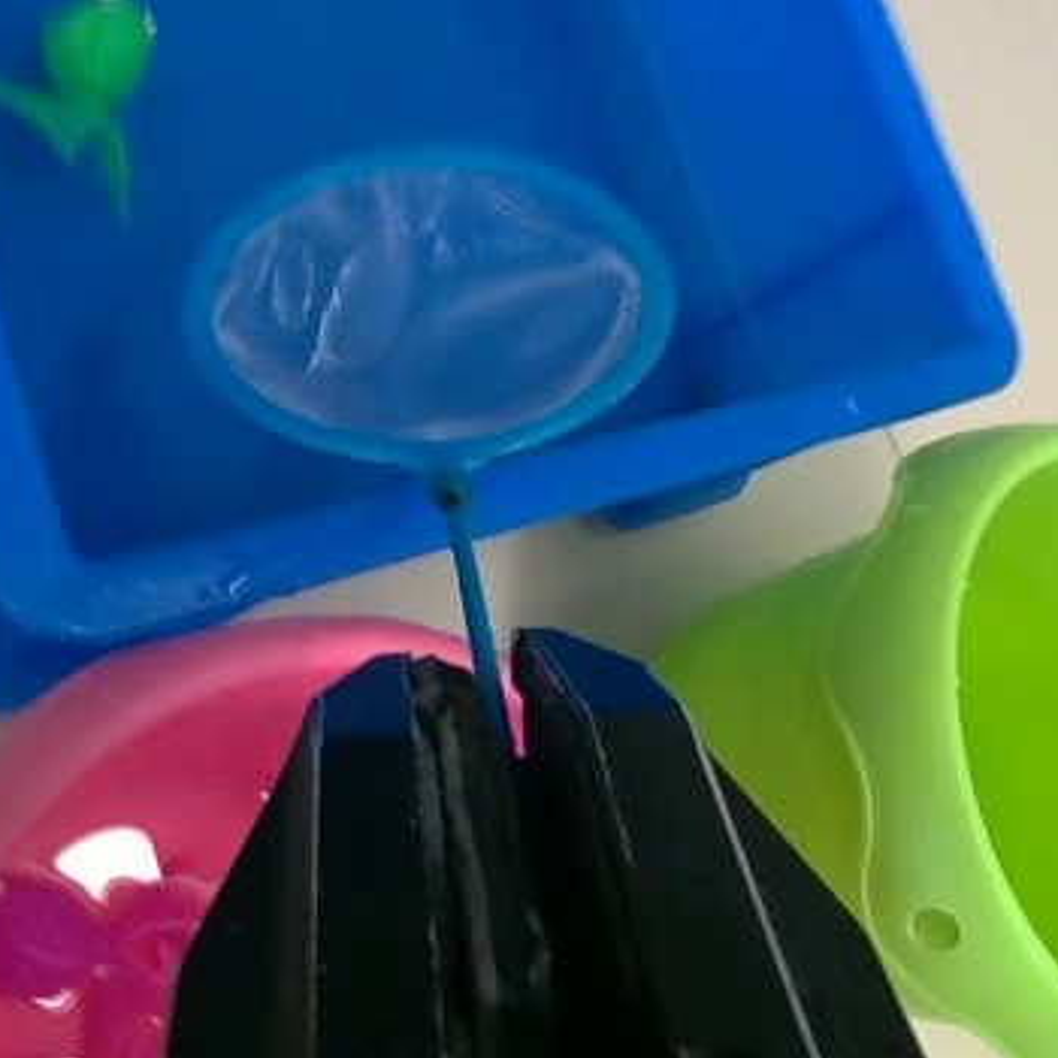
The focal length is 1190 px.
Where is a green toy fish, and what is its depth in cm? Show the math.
Location: (101, 40)
Endpoints: (55, 146), (156, 29)
Span in pixels = sqrt((156 - 55)^2 + (146 - 29)^2) = 155 px
Actual span ≈ 3.0 cm
Distance = focal length * actual span / span in pixels = 1190 * 3.0 / 155 = 23.0 cm
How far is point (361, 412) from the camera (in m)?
0.180
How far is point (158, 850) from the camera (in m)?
0.203
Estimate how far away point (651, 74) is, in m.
0.295
